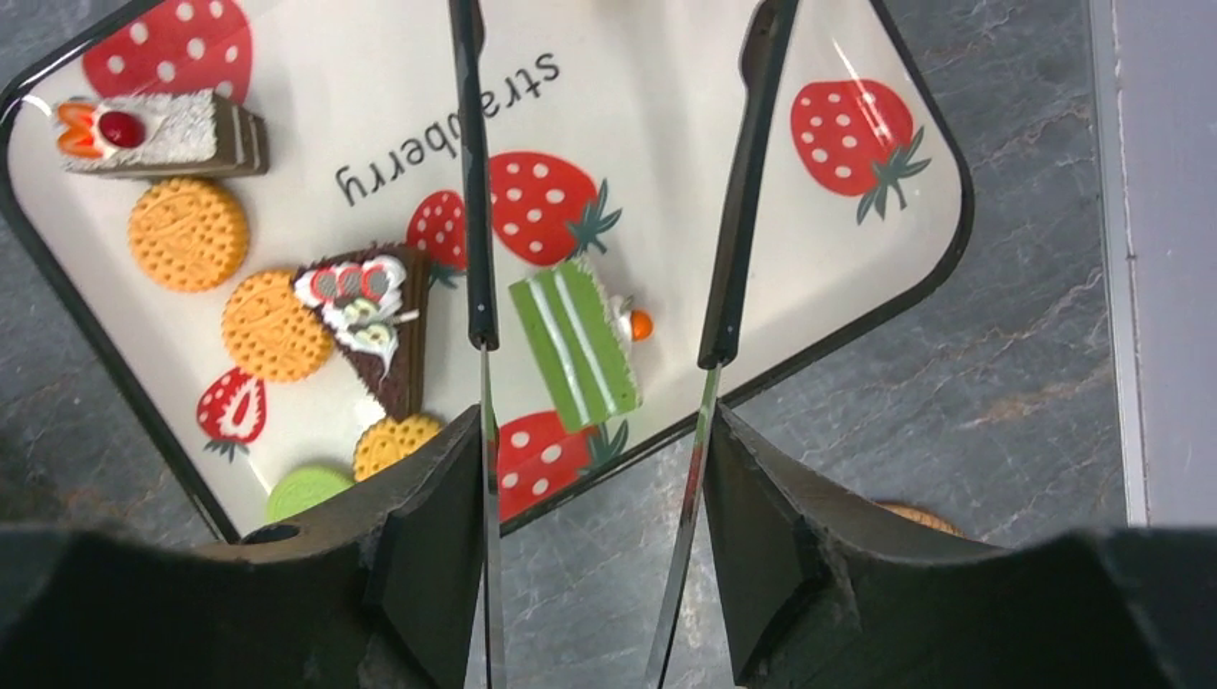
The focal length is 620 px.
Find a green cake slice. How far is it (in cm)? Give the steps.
Pixel: (576, 340)
Endpoints: (549, 268), (609, 416)
Apparent span = √((609 − 549)² + (416 − 268)²) = 160 px
True span ≈ 6.3 cm
Depth = focal length × true span ÷ apparent span = 620 × 6.3 ÷ 160 = 24.4 cm
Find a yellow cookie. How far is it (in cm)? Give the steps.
Pixel: (188, 228)
Endpoints: (128, 235), (248, 235)
Apparent span = 248 − 128 = 120 px
True span ≈ 5.0 cm
Depth = focal length × true span ÷ apparent span = 620 × 5.0 ÷ 120 = 25.8 cm
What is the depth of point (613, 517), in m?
0.283
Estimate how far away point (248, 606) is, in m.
0.049
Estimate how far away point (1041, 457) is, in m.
0.277
